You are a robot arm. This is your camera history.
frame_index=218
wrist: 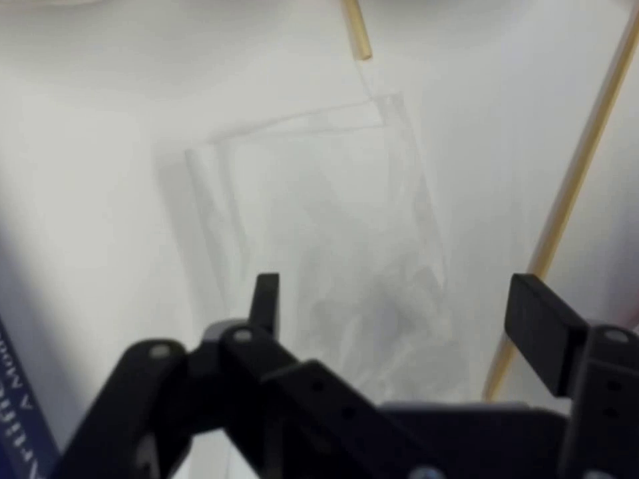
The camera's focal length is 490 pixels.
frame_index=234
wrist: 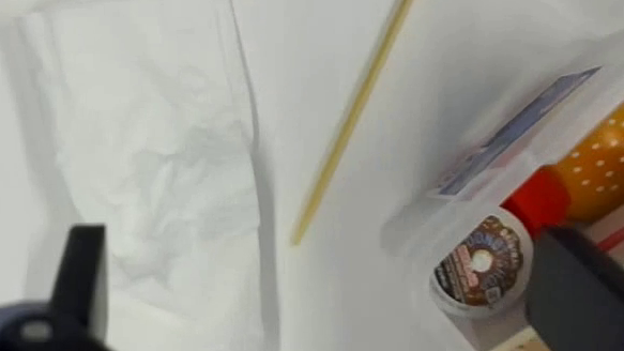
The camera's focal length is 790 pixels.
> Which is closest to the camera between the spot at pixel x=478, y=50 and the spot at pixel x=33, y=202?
The spot at pixel x=33, y=202
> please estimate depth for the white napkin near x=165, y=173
37.9 cm
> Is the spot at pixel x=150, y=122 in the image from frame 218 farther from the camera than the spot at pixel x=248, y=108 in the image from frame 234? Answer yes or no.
No
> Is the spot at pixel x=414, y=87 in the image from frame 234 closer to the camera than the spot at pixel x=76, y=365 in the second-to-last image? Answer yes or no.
No
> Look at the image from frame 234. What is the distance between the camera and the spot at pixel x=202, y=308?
39.0 cm
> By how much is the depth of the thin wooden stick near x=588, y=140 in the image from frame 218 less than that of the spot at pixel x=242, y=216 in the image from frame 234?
15.1 cm
